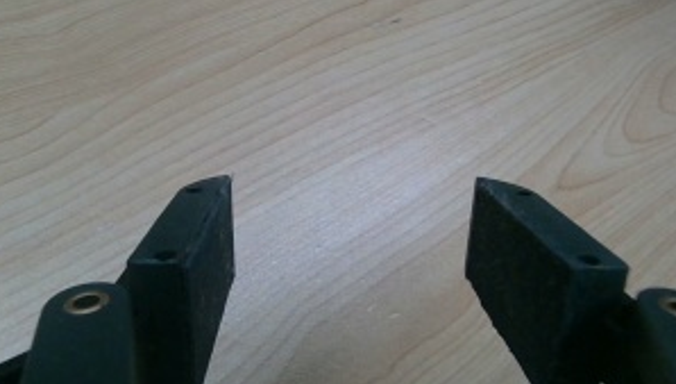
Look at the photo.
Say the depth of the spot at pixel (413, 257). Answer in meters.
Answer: It's about 0.161 meters away.
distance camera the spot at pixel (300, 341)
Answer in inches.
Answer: It's 5.5 inches away.
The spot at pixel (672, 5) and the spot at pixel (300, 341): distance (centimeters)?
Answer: 27.6 centimeters
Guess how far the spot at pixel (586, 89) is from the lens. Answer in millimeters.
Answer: Roughly 224 millimeters from the viewpoint.
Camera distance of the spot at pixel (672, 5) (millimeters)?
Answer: Roughly 277 millimeters.
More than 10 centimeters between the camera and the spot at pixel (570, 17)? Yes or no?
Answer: Yes.
